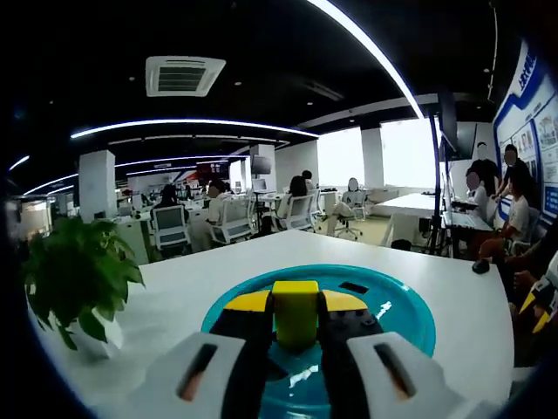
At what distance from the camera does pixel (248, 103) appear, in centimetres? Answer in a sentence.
The camera sees pixel (248, 103) at a depth of 320 centimetres.
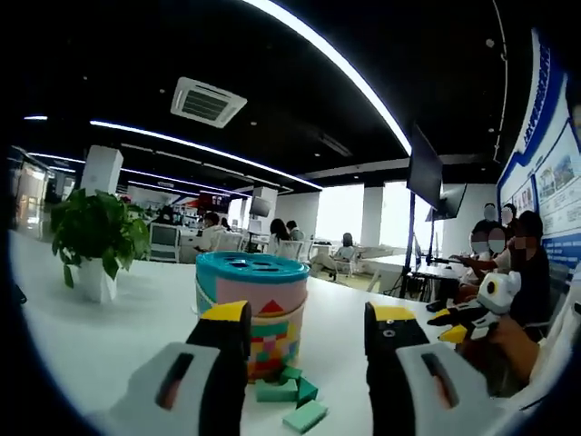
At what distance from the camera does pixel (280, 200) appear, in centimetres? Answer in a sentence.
The camera sees pixel (280, 200) at a depth of 639 centimetres.
